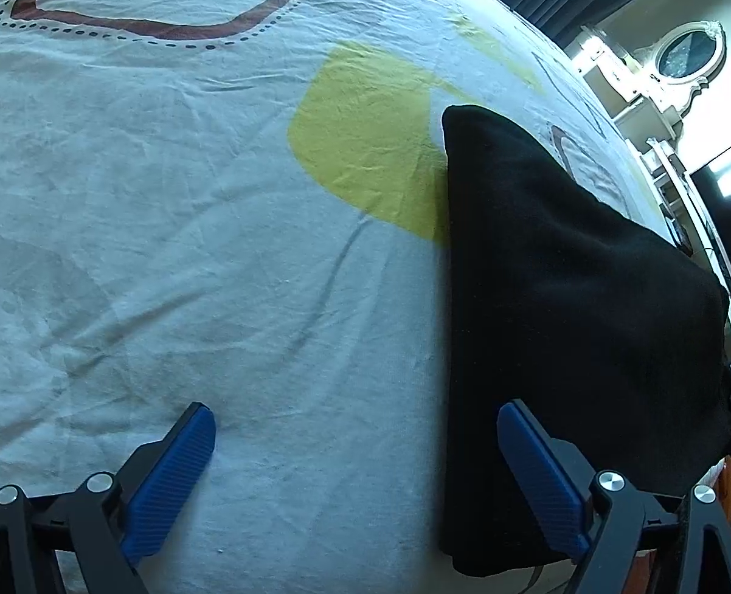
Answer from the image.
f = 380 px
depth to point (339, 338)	5.4 in
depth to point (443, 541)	4.8 in
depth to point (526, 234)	6.6 in
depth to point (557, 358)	5.4 in
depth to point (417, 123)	9.2 in
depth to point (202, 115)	5.7 in
